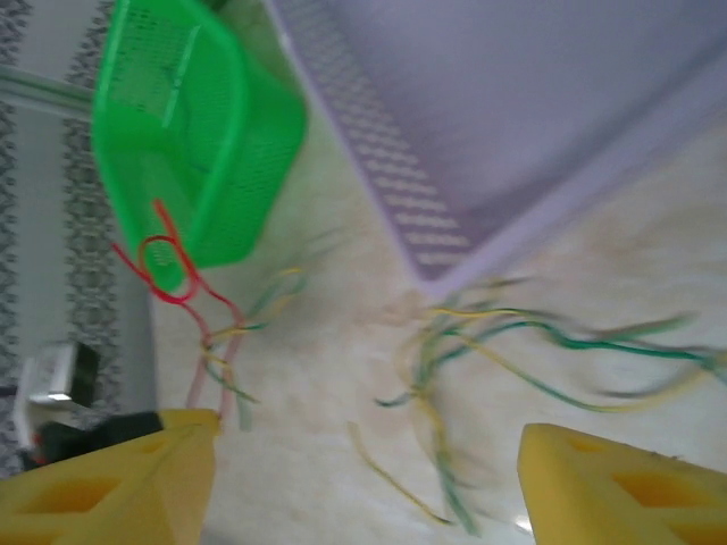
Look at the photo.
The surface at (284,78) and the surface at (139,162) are 0.277 metres apart.
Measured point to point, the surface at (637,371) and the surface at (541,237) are 0.091 metres apart.
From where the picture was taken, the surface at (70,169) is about 0.733 metres away.
